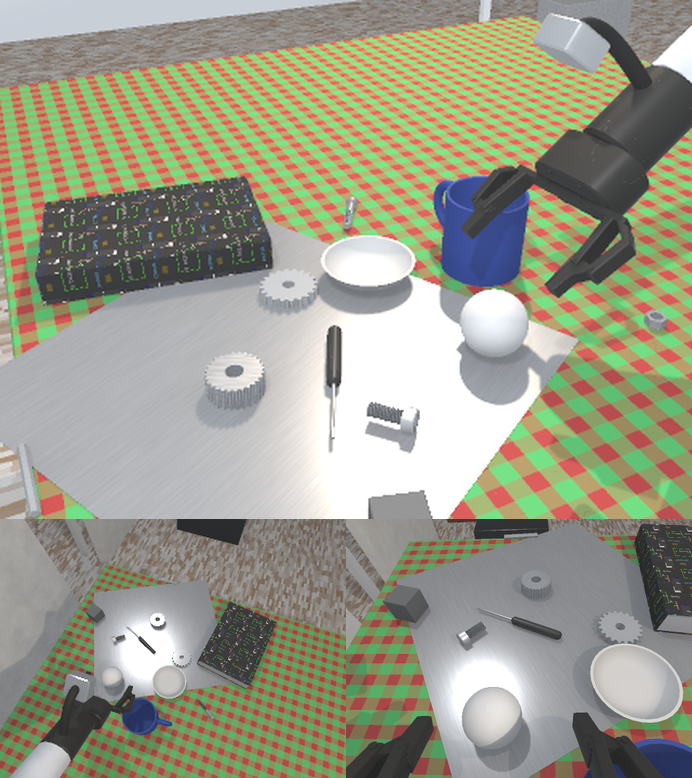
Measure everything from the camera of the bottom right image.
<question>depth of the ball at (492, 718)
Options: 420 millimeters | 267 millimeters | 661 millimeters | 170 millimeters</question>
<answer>170 millimeters</answer>
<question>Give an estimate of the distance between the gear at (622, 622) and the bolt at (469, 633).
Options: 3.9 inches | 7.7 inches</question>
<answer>7.7 inches</answer>
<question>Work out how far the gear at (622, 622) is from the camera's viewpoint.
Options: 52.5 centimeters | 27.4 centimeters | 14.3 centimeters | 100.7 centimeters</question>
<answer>27.4 centimeters</answer>
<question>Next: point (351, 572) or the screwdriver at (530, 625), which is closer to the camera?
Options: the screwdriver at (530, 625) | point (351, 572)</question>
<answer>the screwdriver at (530, 625)</answer>
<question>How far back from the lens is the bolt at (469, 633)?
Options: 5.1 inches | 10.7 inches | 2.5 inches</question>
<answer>10.7 inches</answer>
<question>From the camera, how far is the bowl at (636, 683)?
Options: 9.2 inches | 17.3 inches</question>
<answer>9.2 inches</answer>
